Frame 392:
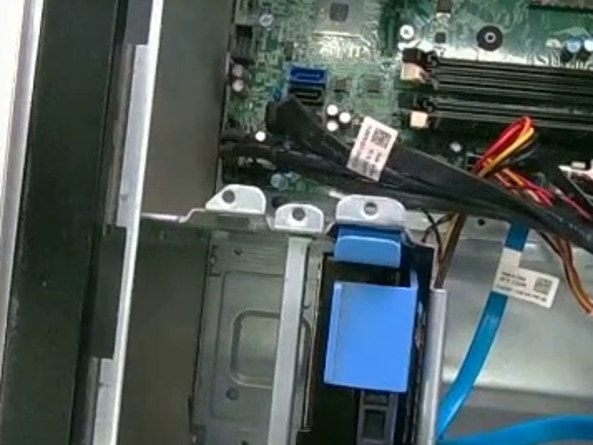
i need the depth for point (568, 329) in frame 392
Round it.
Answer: 31 centimetres.
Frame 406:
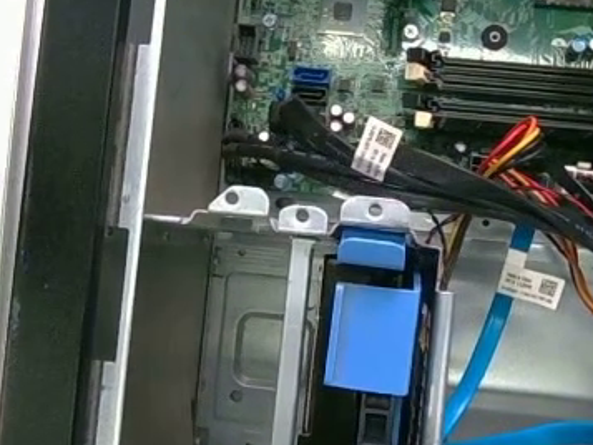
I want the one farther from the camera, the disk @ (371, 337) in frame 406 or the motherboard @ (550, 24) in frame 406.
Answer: The motherboard.
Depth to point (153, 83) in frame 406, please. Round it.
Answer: 16 centimetres.
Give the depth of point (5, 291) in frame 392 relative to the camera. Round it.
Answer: 35 centimetres.
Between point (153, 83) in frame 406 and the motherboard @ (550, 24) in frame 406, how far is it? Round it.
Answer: 21 centimetres.
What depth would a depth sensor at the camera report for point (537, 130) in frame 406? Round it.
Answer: 24 centimetres.
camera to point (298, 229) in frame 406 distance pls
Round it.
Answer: 17 centimetres.
